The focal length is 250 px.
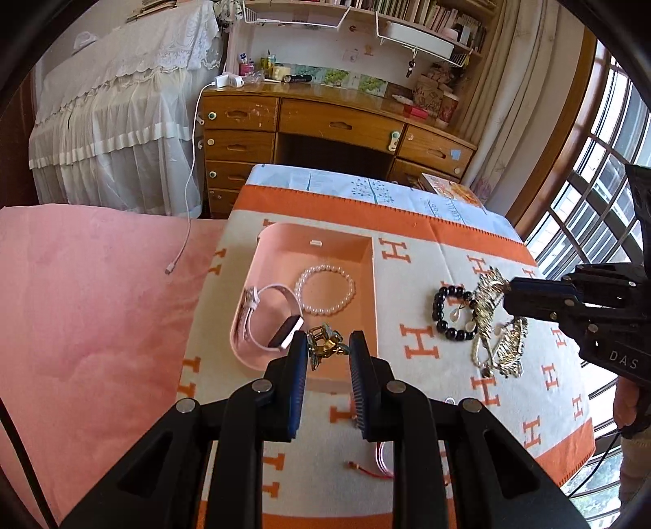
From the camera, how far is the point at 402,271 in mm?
341

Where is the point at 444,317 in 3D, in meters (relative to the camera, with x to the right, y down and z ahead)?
(0.160, 0.054, 0.301)

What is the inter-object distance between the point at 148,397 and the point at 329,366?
0.940ft

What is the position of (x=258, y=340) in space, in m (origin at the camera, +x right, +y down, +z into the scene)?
(-0.067, 0.065, 0.241)

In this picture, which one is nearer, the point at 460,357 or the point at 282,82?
the point at 460,357

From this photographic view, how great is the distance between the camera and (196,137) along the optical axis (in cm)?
90.9

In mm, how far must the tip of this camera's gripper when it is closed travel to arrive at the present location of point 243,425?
74

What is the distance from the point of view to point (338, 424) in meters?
0.202

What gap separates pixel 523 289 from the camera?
0.405 ft

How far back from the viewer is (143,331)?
1.100 feet

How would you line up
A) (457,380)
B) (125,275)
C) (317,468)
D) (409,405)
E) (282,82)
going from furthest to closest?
(282,82)
(125,275)
(457,380)
(317,468)
(409,405)

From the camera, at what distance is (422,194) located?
51.2 centimetres

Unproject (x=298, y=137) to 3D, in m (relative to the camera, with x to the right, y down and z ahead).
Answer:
(-0.115, -0.623, 1.001)

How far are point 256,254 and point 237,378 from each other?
130 mm

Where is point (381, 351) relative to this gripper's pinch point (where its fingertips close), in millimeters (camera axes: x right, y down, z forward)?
(63, 47, 128)

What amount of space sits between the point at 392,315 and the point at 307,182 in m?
0.301

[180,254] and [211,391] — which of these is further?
[180,254]

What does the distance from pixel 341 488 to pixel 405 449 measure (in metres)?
0.180

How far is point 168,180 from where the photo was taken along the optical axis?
91.7 cm

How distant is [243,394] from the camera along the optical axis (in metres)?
0.074

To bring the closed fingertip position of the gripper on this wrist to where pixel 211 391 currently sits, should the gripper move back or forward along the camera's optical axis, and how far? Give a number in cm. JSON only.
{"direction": "forward", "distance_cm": 6.9}

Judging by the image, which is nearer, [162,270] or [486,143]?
[162,270]

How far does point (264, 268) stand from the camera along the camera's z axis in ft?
0.972

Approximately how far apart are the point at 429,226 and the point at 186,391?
449 millimetres

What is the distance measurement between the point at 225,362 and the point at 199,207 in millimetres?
1210

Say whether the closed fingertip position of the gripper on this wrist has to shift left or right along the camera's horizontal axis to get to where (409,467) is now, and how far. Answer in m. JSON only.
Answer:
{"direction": "right", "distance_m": 0.021}

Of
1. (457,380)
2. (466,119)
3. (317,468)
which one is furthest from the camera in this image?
(466,119)
